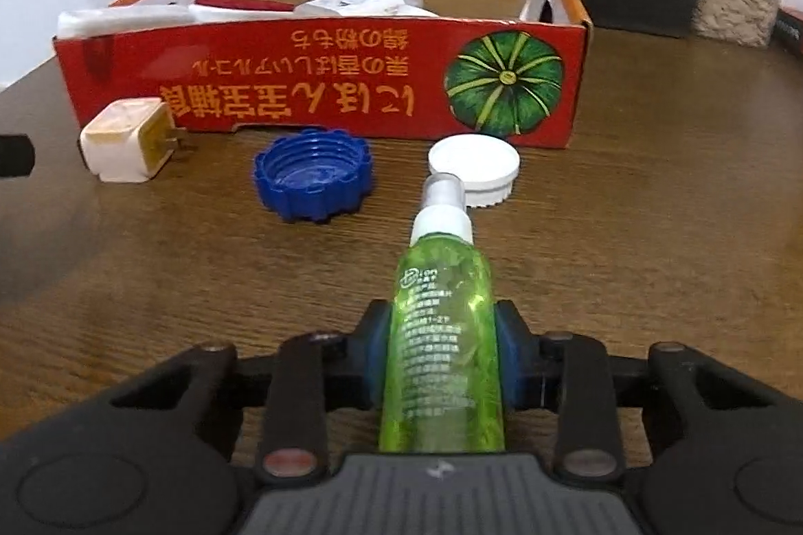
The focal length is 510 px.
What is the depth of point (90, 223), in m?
0.213
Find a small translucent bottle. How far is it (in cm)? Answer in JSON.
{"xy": [442, 395], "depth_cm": 10.4}
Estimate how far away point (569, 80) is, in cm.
24.5
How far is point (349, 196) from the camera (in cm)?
21.4
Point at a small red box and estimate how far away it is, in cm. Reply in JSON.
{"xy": [484, 66], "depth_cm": 24.5}
